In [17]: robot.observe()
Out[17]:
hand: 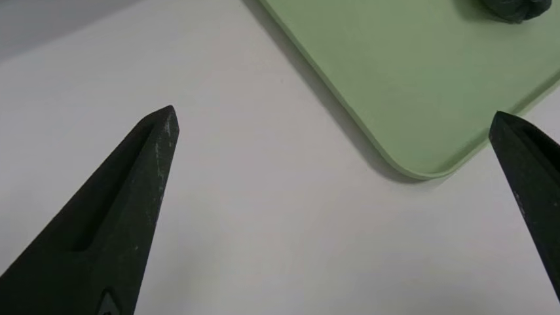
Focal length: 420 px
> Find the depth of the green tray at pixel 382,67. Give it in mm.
304 mm
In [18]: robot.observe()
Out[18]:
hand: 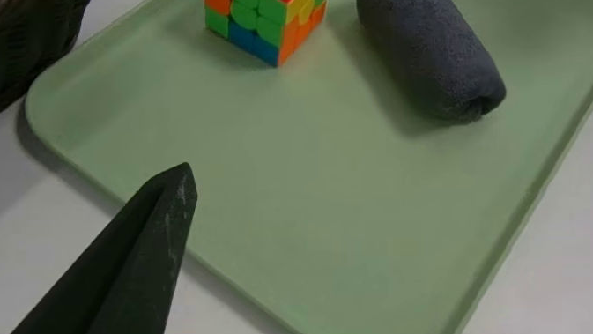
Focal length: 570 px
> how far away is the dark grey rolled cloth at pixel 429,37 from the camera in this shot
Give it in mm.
333 mm
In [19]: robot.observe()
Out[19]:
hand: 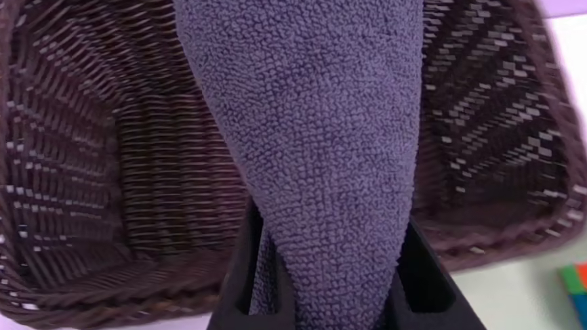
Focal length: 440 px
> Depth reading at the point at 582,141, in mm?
215 mm
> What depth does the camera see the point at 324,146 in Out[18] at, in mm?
340 mm
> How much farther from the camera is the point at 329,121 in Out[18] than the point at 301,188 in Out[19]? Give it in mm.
275 mm
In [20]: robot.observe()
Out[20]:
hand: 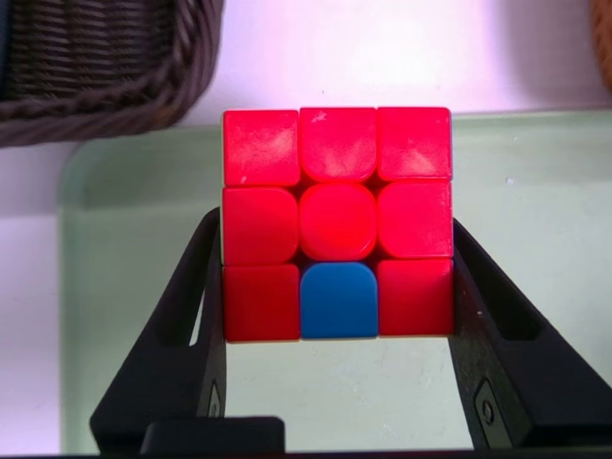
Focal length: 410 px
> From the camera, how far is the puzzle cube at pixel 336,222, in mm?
106 mm
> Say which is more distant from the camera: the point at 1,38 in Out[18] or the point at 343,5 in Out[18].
The point at 343,5 in Out[18]
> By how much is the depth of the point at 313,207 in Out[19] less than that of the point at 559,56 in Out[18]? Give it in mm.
322 mm
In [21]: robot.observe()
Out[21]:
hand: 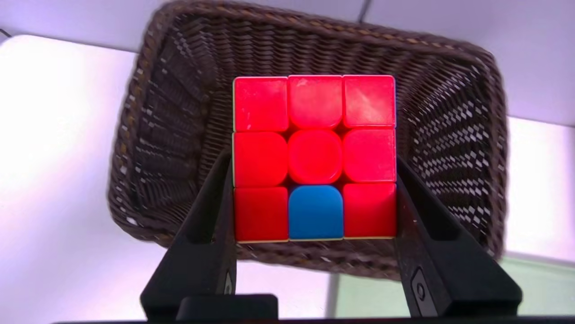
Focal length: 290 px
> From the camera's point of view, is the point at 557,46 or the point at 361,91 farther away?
The point at 557,46
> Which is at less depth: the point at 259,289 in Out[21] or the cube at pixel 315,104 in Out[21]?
The cube at pixel 315,104 in Out[21]
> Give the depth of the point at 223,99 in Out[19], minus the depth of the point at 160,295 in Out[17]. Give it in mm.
-157 mm
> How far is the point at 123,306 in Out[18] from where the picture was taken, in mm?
85 mm
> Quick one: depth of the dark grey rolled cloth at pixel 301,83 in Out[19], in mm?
77 mm
